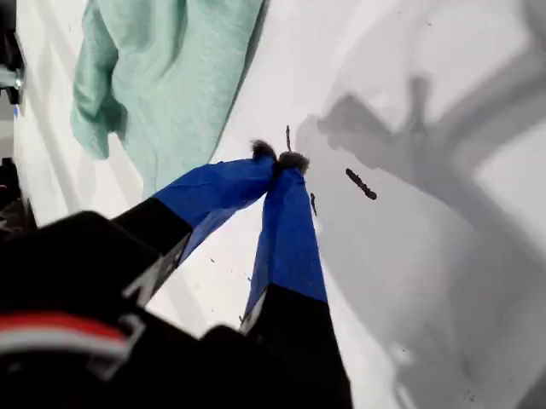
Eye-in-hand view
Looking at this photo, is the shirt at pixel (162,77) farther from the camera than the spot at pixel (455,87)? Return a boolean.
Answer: True
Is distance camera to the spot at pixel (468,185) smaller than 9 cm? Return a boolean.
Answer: False
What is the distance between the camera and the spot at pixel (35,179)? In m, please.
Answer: 0.669 m
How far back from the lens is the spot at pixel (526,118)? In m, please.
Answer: 0.143 m
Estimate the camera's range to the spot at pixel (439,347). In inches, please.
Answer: 7.3 in
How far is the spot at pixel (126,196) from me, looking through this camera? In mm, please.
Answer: 407 mm
